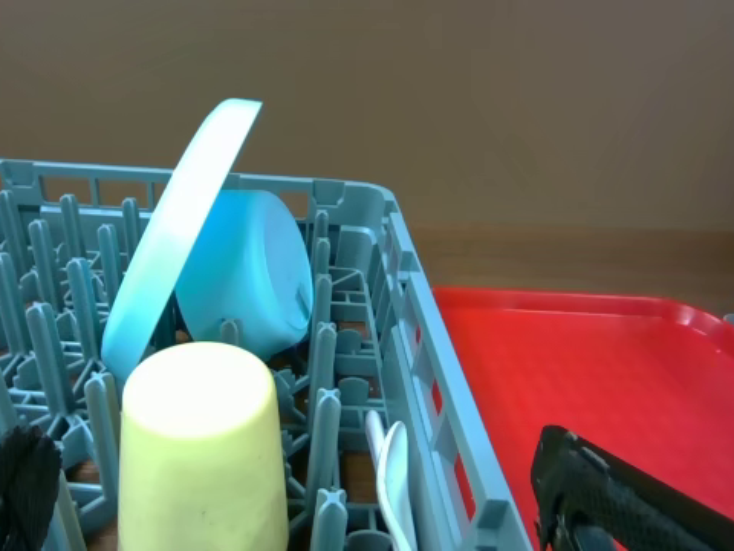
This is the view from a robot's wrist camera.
The approach depth from the fingertips to the yellow cup at 201,475 is about 5.1 cm.
In its own frame, the gripper should go toward the yellow cup at 201,475 by 3.2 cm left and 6.3 cm down.
